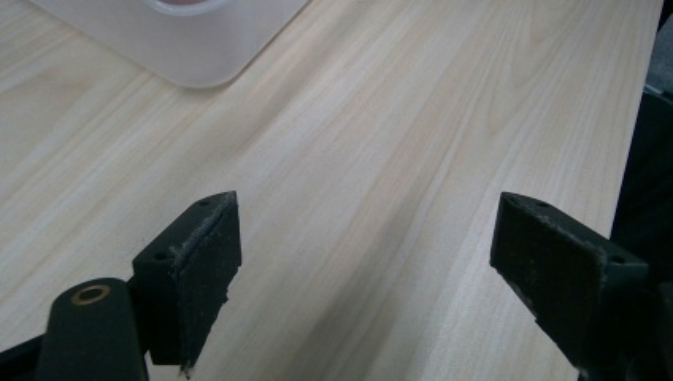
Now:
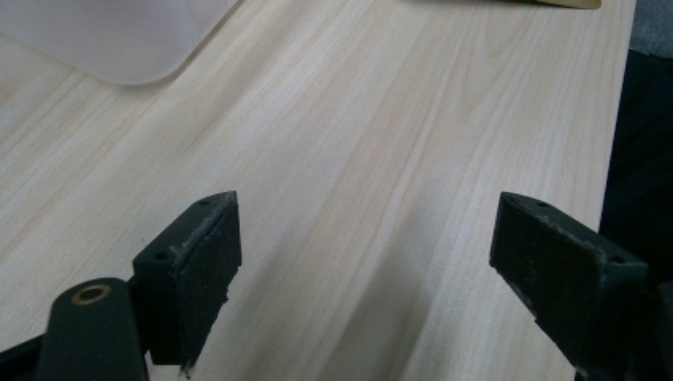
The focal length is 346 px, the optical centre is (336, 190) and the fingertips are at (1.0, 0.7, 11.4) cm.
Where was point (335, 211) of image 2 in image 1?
[367, 216]
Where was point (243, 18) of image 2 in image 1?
[294, 34]
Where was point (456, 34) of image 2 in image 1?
[484, 65]
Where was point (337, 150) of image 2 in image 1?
[371, 161]
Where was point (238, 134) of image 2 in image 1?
[285, 138]
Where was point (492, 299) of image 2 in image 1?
[505, 306]
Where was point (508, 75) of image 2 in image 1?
[530, 105]
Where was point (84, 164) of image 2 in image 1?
[148, 155]
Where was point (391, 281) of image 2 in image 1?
[413, 286]
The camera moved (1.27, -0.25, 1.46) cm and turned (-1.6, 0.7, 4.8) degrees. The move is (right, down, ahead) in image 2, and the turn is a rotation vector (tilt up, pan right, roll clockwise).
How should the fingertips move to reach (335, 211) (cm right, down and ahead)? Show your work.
Same point in image 1: (367, 216)
Lens distortion: small
With the camera's turn undone = (367, 216) rotated by (1.6, -0.7, -4.8) degrees = (364, 204)
Parallax in x = 364 - 335 = 29 px
Pixels from centre = 364 - 336 = 28 px
Depth = (focal length * move right - pixels from centre * move ahead) / parallax = (346 * 1.27 - 28 * 1.46) / 29 = (439.42 - 40.88) / 29 = 398.54 / 29 = 13.7 cm
Right of the camera = (x - centre x) * depth / focal length = (335 - 336) * 13.7 / 346 = 0.0 cm
Down from the camera = (y - centre y) * depth / focal length = (211 - 190) * 13.7 / 346 = 0.8 cm
From the fingertips = (right, down, depth) - fingertips = (0.0, 0.8, 13.7) - (1.0, 0.7, 11.4) = (-1.0, 0.1, 2.3) cm
Between the fingers? no
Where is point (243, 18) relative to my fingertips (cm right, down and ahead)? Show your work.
Same point in image 1: (294, 34)
Lens distortion: small
With the camera's turn undone = (294, 34) rotated by (1.6, -0.7, -4.8) degrees = (276, 26)
Parallax in x = 276 - 243 = 33 px
Pixels from centre = 276 - 336 = -60 px
Depth = (focal length * move right - pixels from centre * move ahead) / parallax = (346 * 1.27 - (-60) * 1.46) / 33 = (439.42 - (-87.6)) / 33 = 527.02 / 33 = 16.0 cm
Right of the camera = (x - centre x) * depth / focal length = (243 - 336) * 16.0 / 346 = -4.3 cm
Down from the camera = (y - centre y) * depth / focal length = (18 - 190) * 16.0 / 346 = -8.0 cm
From the fingertips = (right, down, depth) - fingertips = (-4.3, -8.0, 16.0) - (1.0, 0.7, 11.4) = (-5.3, -8.7, 4.6) cm
Between the fingers? no
